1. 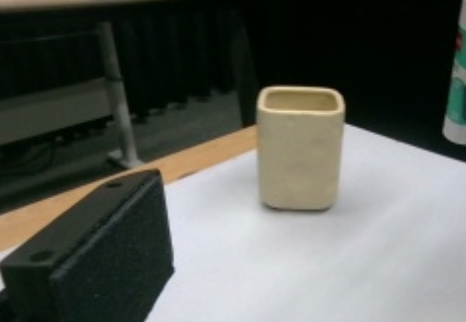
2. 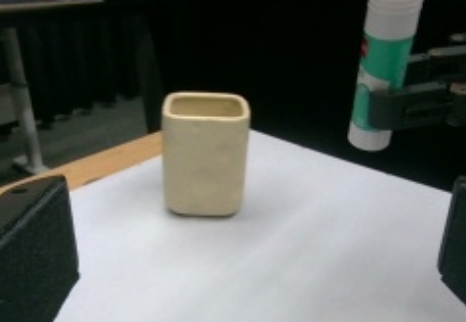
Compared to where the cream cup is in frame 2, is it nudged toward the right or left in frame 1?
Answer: right
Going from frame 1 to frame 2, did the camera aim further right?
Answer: yes
